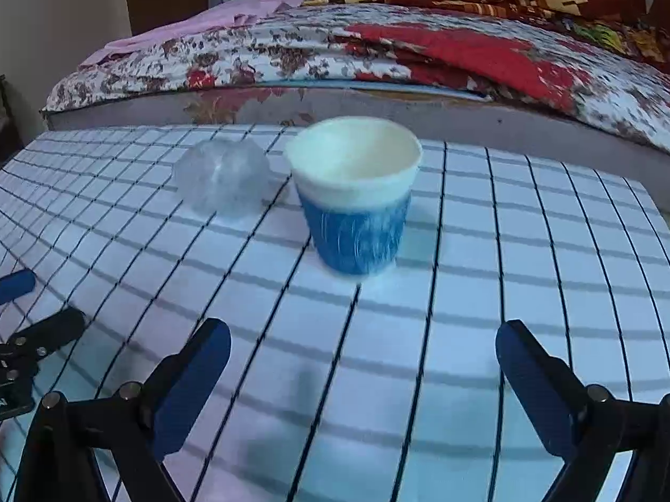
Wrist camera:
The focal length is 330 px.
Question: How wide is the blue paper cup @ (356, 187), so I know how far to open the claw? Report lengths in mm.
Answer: Roughly 60 mm

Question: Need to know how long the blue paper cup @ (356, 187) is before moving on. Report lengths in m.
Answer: Roughly 0.092 m

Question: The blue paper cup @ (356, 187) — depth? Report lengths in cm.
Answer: Roughly 14.3 cm

